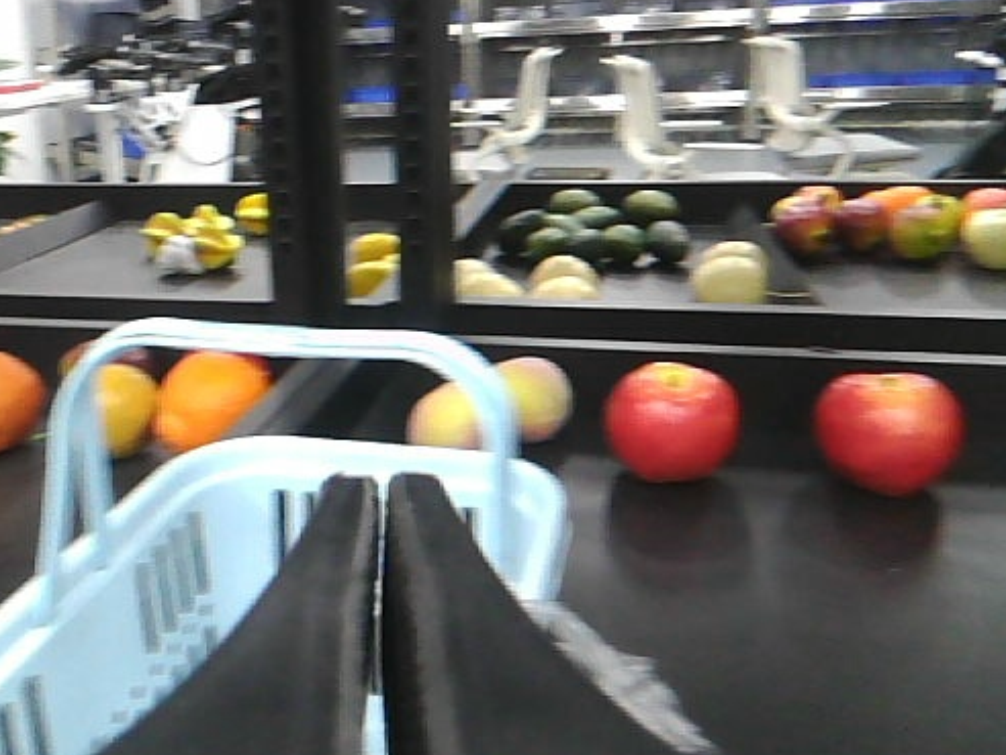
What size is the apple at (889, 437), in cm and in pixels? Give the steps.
Physical size ≈ 9.0 cm
Edges: (889, 373), (889, 494)
Apparent size = 494 - 373 = 121 px
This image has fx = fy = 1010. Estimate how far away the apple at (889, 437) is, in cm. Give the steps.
Distance from the camera = focal length · physical size / apparent size = 1010 · 9.0 / 121 = 75.1 cm
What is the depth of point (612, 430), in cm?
79.7
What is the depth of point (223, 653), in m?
0.08
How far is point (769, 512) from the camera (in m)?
0.74
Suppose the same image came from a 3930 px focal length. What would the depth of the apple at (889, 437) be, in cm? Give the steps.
Distance from the camera = focal length · physical size / apparent size = 3930 · 9.0 / 121 = 292.3 cm
